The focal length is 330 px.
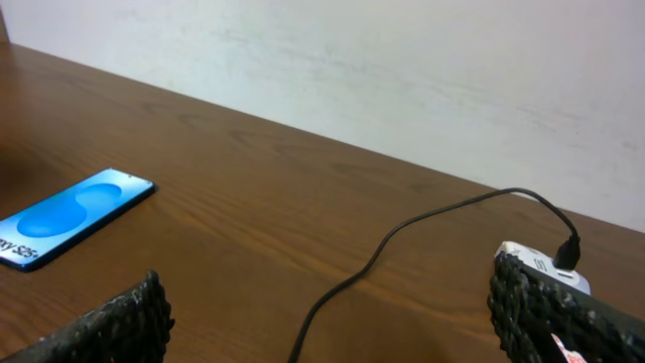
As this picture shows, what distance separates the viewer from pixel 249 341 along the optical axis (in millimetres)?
259

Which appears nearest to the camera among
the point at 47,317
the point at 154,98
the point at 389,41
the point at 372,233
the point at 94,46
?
the point at 47,317

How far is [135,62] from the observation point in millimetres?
712

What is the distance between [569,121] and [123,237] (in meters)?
0.635

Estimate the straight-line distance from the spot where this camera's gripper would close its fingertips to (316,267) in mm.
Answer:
254

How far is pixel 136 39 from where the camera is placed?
687 mm

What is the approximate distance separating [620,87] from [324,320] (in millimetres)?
534

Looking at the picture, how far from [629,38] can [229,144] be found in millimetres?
600

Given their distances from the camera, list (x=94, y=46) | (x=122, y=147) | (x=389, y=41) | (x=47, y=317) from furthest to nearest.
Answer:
(x=94, y=46), (x=389, y=41), (x=122, y=147), (x=47, y=317)

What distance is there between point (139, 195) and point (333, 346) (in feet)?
0.913

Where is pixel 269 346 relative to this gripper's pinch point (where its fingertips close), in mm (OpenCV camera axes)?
(-39, 97, 164)

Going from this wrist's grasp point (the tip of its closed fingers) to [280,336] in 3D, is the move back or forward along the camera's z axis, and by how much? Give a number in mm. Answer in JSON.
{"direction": "forward", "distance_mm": 173}

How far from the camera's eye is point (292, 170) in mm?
509

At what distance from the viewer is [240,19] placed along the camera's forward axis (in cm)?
59.5

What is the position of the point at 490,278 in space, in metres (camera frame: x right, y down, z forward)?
(0.196, 0.113, 0.372)

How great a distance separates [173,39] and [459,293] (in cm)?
67.7

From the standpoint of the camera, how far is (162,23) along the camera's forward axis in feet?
2.135

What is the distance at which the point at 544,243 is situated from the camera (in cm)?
45.5

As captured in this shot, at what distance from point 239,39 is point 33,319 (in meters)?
0.525

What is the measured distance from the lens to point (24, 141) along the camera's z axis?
17.80 inches

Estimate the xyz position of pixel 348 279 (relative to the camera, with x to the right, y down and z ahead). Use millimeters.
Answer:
(29, 101, 332)

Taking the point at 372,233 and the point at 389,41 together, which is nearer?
the point at 372,233

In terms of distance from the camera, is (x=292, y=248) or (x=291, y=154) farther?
(x=291, y=154)

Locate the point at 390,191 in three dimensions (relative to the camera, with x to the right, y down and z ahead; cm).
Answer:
(11.0, 1.7, 50.8)

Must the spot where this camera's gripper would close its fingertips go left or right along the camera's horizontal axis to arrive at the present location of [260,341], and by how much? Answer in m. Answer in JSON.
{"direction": "left", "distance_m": 0.047}

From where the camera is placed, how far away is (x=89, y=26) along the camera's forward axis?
2.338ft
